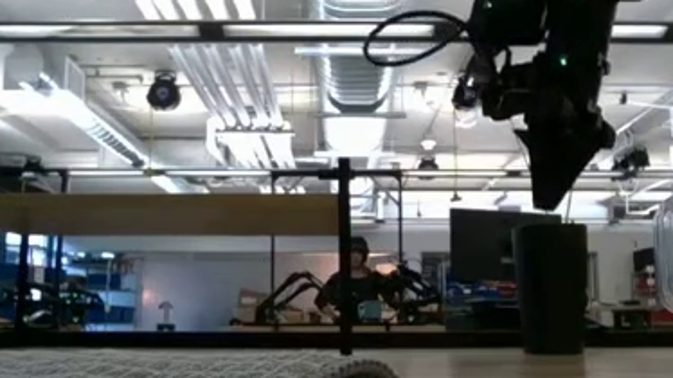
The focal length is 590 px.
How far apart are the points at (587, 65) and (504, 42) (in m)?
0.090
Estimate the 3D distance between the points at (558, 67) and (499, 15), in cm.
8.2
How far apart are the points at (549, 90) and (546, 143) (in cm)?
7.6
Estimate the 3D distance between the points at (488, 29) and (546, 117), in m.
0.152
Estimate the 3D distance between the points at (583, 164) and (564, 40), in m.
0.118
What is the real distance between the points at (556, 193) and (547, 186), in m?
0.035
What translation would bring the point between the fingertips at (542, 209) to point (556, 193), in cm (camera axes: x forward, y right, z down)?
0.3, 1.5, -1.6
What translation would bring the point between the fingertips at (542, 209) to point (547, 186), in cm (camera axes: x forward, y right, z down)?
-2.5, -0.3, -2.0
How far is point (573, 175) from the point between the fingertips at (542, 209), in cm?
4.4
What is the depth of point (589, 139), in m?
0.629
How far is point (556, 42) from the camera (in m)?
0.538
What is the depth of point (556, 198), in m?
0.578
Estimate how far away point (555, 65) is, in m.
0.539
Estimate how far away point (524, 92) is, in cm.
49.0
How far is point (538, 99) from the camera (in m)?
0.483
